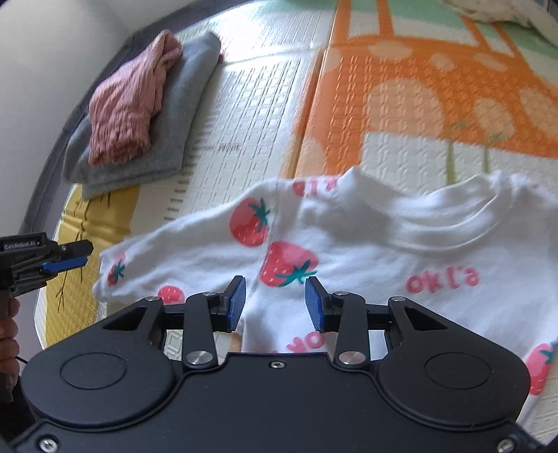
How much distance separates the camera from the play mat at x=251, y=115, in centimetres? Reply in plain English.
The play mat at x=251, y=115 sits about 27.3 cm away.
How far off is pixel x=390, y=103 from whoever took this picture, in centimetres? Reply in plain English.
About 21.7 cm.
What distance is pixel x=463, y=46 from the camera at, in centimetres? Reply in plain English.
22.5 cm.
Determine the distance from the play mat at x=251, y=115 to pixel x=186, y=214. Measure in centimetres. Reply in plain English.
roughly 12.8 cm
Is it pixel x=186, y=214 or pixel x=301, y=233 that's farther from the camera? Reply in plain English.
I'd go with pixel x=186, y=214.
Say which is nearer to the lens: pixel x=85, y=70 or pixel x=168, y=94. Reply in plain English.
Pixel x=168, y=94 is nearer the lens.
